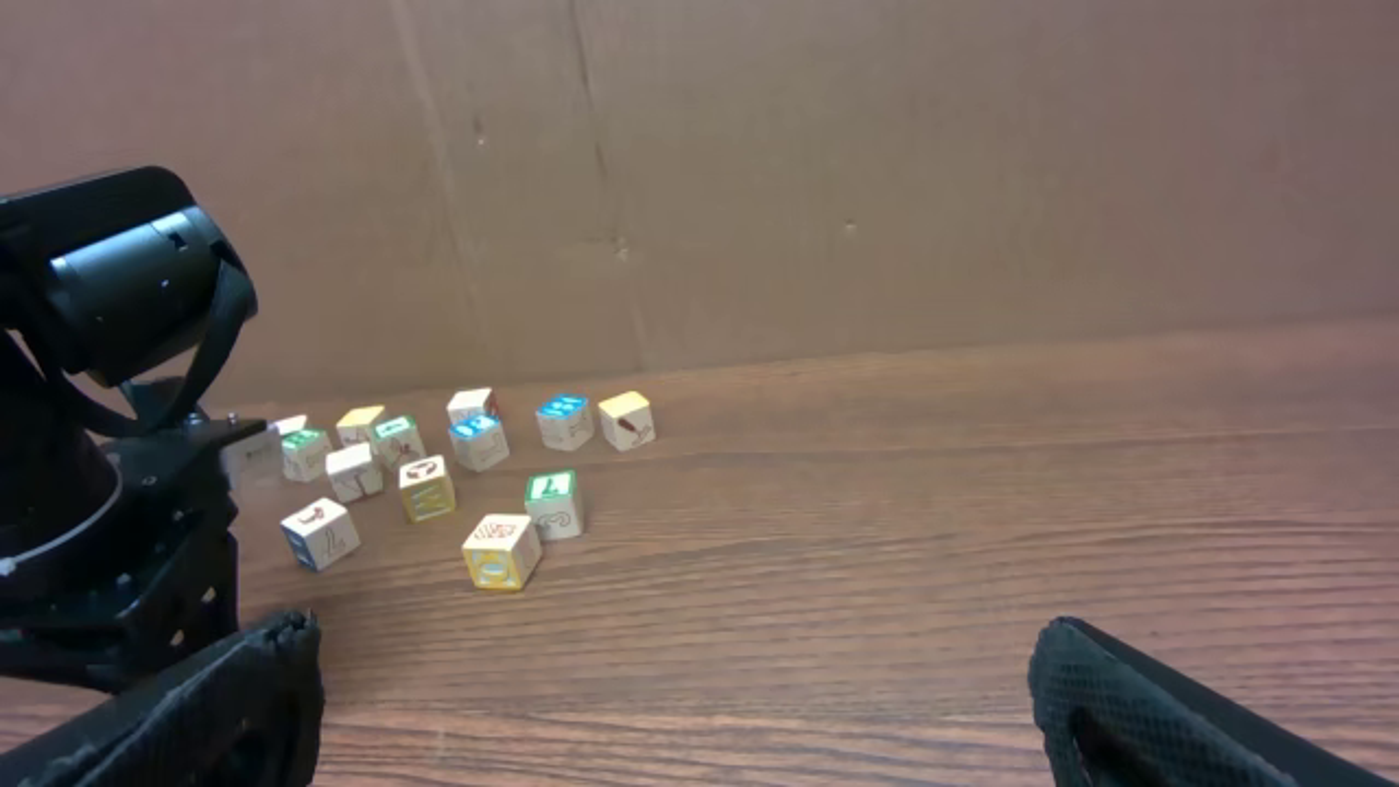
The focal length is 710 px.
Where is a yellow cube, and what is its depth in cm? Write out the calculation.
Location: (503, 549)
Edge pixels: (464, 551), (541, 551)
Size in pixels = 541 - 464 = 77 px
Real size ≈ 4.3 cm
Distance from the camera = focal length · real size / size in pixels = 710 · 4.3 / 77 = 39.6 cm
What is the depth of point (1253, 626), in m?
0.305
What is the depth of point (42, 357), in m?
0.240
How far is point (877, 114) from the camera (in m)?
0.537
